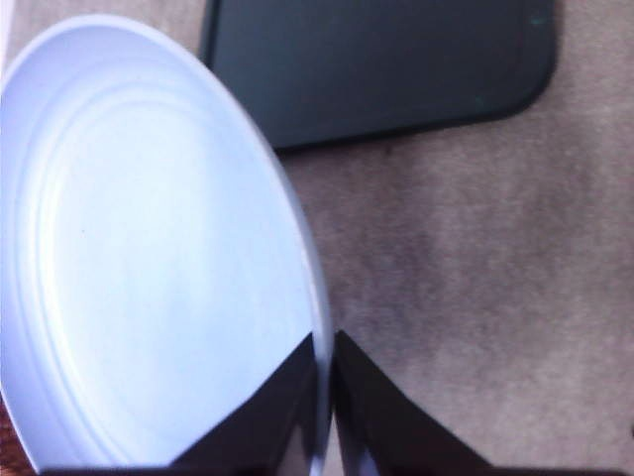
closest between pixel (306, 32) and pixel (592, 38): pixel (592, 38)
true distance pixel (6, 171) to pixel (68, 240): 3.9 centimeters
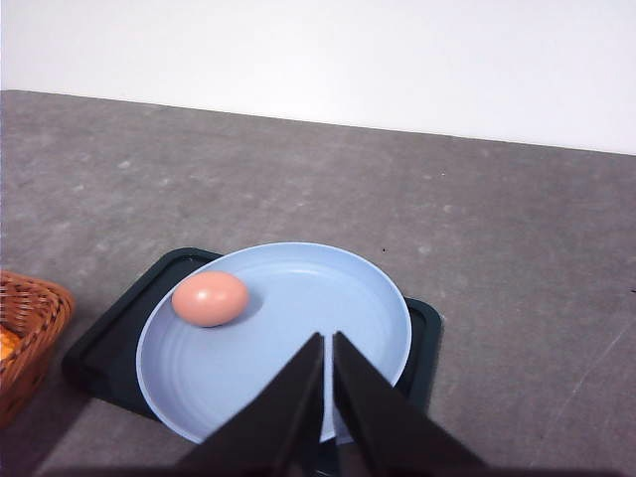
closest between pixel (271, 276) and pixel (607, 182): pixel (271, 276)
true distance pixel (147, 333) to pixel (271, 276): 11.5 centimeters
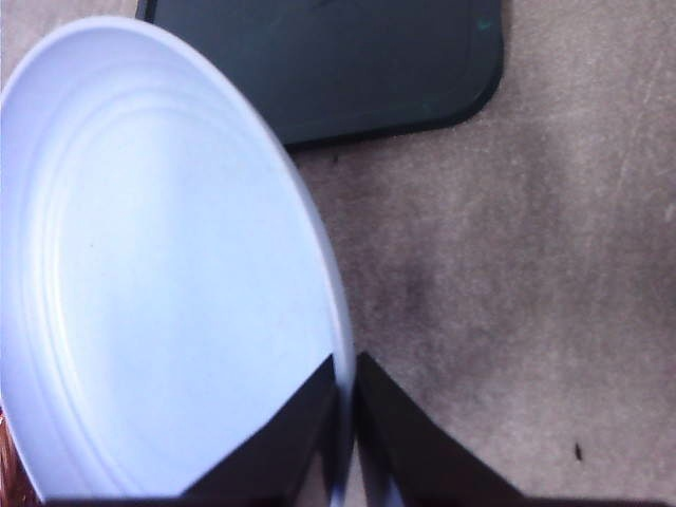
closest between pixel (76, 127) and pixel (421, 145): pixel (76, 127)
true distance pixel (599, 24) to pixel (76, 127): 20.5 centimeters
